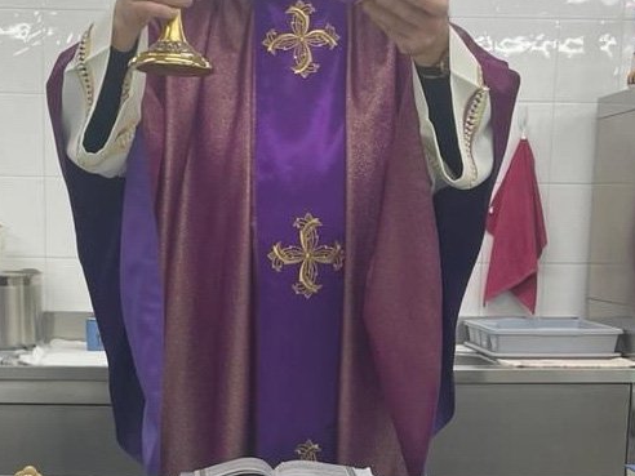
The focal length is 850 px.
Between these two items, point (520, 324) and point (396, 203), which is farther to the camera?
point (520, 324)

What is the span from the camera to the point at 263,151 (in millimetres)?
1474

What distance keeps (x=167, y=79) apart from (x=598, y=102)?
5.86 ft

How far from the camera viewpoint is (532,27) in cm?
277

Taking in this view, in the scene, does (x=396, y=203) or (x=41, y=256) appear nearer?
(x=396, y=203)

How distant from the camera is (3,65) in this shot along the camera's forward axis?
8.48 ft

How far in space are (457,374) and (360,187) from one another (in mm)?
981

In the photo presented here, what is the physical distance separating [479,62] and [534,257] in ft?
4.61

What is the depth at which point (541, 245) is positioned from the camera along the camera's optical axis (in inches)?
110

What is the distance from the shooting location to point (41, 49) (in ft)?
8.50

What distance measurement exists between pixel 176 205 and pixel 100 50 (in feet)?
1.00

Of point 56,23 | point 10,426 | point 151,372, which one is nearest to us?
point 151,372

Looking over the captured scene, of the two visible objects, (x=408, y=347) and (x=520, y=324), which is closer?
(x=408, y=347)

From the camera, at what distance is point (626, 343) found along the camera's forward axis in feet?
8.22

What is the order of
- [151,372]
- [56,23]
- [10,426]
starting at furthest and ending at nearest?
[56,23] > [10,426] > [151,372]

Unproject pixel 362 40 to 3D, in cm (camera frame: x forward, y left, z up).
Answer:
(153, -8, 36)

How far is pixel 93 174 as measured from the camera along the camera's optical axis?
1390mm

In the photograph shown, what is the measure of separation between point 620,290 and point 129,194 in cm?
171

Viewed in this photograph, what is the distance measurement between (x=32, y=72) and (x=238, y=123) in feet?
4.56

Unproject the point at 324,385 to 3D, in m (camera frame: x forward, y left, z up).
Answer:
(1.48, -0.01, -0.25)

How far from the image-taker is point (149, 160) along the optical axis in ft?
4.65

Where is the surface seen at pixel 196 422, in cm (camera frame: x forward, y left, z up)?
(147, 21, -32)

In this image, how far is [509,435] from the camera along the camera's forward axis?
237 cm
